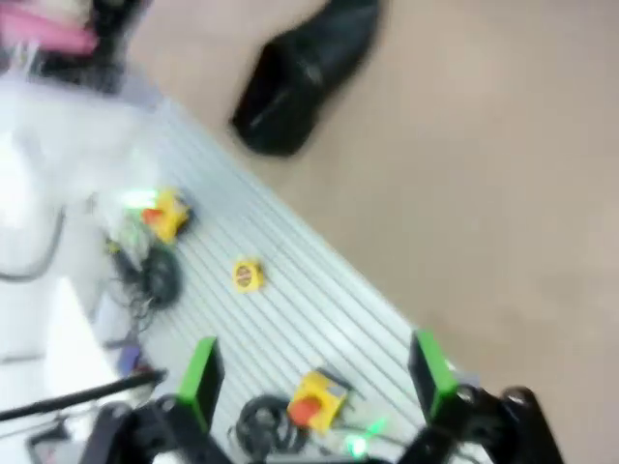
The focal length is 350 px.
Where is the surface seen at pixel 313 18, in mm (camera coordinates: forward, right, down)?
(375, 5, -274)

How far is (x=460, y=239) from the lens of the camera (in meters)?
0.355

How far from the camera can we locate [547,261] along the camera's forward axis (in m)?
0.307

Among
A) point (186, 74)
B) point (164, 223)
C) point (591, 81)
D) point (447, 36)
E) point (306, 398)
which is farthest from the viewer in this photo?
point (164, 223)

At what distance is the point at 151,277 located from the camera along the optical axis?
2.577 ft

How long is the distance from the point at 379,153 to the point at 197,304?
53.8 cm

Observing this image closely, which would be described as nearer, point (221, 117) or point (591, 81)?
point (591, 81)

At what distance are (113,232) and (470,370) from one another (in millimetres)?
813

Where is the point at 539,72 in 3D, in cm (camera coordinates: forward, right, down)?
(30.0, 25.6, -18.8)

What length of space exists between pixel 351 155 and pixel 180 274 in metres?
0.530

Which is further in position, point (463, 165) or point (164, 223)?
point (164, 223)

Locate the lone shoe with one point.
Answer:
(308, 72)

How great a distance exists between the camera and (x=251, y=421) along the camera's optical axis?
24.64 inches

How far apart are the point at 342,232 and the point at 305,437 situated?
40.7 centimetres

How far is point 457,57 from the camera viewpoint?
34.6 centimetres

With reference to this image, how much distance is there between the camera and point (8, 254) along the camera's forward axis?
1255 millimetres

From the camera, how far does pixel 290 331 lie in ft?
2.051

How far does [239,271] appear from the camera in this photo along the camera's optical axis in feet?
2.169
